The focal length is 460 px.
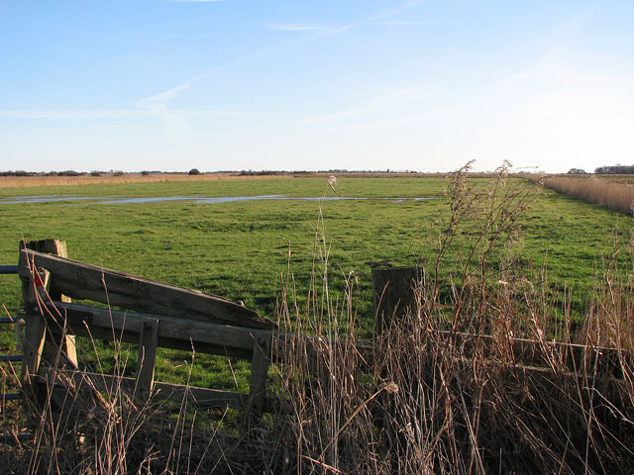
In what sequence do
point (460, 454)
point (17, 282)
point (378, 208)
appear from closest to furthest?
point (460, 454)
point (17, 282)
point (378, 208)

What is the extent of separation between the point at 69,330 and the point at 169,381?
1.88 meters

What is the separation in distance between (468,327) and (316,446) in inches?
54.9

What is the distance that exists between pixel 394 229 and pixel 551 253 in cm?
750

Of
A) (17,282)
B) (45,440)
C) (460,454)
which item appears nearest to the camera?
(460,454)

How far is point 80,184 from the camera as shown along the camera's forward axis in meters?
65.5

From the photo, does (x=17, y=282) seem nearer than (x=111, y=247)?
Yes

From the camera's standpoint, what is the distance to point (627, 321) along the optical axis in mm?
3355

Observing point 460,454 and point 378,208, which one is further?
point 378,208

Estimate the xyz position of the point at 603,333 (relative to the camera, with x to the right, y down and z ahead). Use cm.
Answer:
(216, 73, 345)

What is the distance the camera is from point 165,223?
2283 centimetres

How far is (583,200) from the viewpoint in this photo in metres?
33.1

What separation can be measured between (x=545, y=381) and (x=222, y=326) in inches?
88.7

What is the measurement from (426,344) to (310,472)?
3.51 feet

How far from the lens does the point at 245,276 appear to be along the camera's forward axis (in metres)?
10.5

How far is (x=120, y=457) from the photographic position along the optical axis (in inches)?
104

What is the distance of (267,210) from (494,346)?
86.0 ft

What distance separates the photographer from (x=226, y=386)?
5230mm

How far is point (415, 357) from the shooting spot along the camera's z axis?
3.08m

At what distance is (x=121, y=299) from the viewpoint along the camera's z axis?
3.47 m

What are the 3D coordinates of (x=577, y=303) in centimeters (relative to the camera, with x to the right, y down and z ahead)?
(428, 108, 756)

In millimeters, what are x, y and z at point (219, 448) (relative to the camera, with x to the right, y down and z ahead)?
(-672, 1456, 3160)
